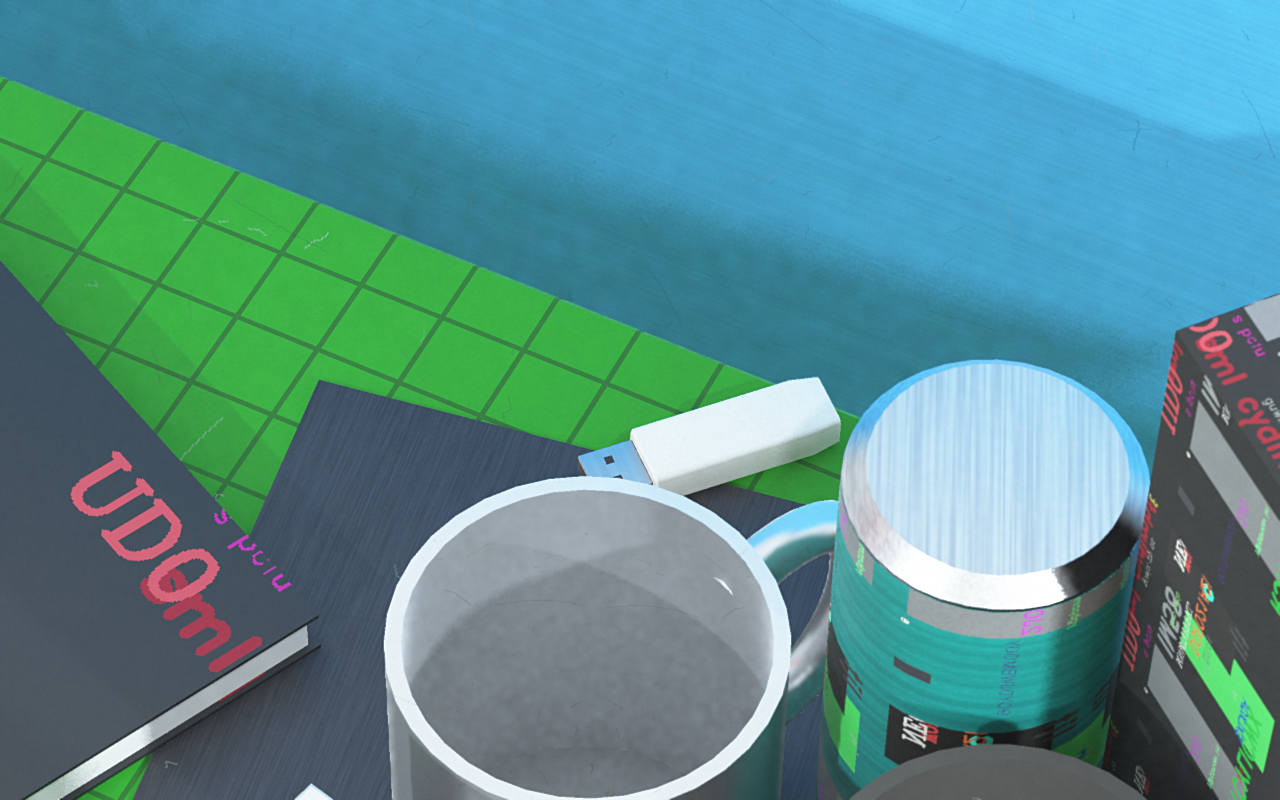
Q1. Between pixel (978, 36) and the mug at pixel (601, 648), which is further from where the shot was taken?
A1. pixel (978, 36)

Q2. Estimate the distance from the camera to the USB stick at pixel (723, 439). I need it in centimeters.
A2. approximately 95.3 cm

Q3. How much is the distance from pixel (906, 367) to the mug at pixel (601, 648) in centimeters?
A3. approximately 38.9 cm

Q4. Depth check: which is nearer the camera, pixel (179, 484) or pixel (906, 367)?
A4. pixel (179, 484)

